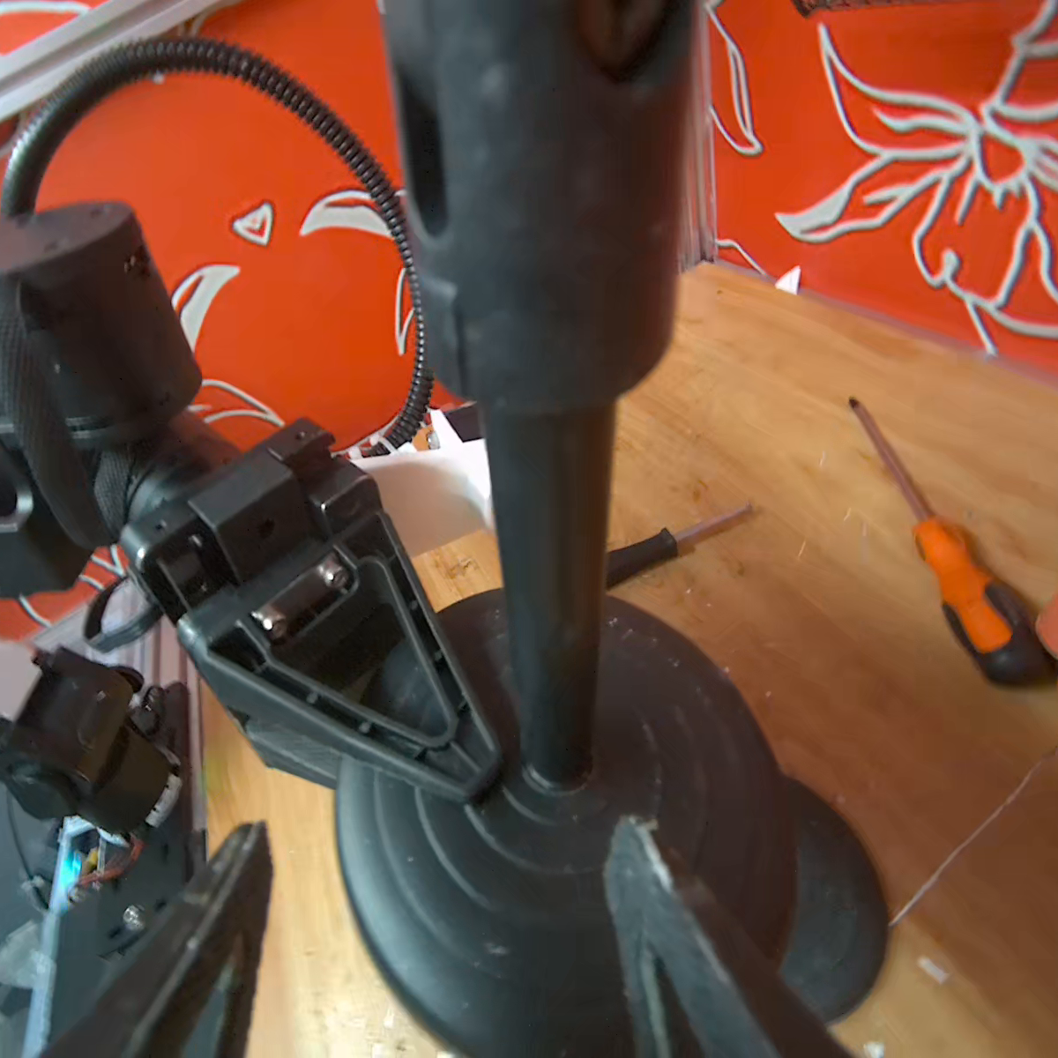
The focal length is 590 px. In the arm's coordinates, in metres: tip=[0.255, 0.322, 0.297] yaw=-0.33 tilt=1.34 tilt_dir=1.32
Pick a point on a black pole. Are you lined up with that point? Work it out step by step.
Black pole: at (547, 453)
Where the gripper would land if lowered vertically: (514, 939)
Gap right in the image ~ 0.030 m
Gap up in the image ~ 0.018 m
Image right, in the arm's axes = (cos(yaw), sin(yaw)) = (cos(-0.33), sin(-0.33)) = (0.946, -0.324)
Image up, in the arm's axes = (-sin(yaw), cos(yaw)) = (0.324, 0.946)
Move = gap right * image right + gap up * image up = 0.030 * (0.946, -0.324) + 0.018 * (0.324, 0.946) = (0.034, 0.007) m
Target = tip + move = (0.255, 0.322) + (0.034, 0.007) = (0.289, 0.329) m
Distance to move = sqrt(0.034**2 + 0.007**2) = 0.035 m
Lined up (within 0.02 m)? 0.035 >= 0.02, so no
